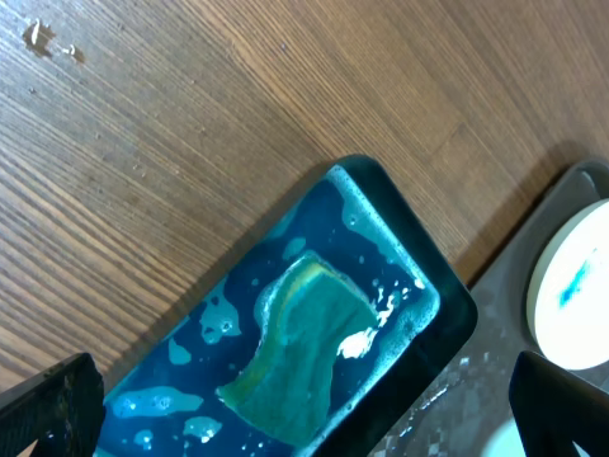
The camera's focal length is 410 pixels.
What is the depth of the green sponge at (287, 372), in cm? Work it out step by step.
Physical size: about 11.6 cm
Edge pixels: (258, 429), (340, 273)
Size in the image = sqrt((340 - 258)^2 + (429 - 273)^2) = 176 px
Depth = focal length * physical size / size in the image = 410 * 11.6 / 176 = 27.0 cm
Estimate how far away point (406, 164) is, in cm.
30.9
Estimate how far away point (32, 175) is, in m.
0.218
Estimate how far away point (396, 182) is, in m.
0.308
